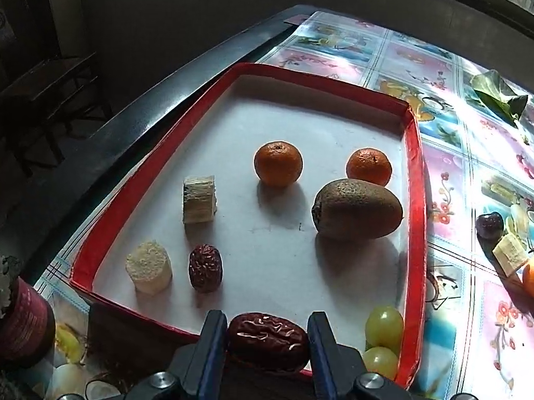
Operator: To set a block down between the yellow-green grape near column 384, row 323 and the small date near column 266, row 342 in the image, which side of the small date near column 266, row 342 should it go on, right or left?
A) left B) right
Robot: B
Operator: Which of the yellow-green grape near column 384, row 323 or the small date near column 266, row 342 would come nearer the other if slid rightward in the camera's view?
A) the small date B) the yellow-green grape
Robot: A
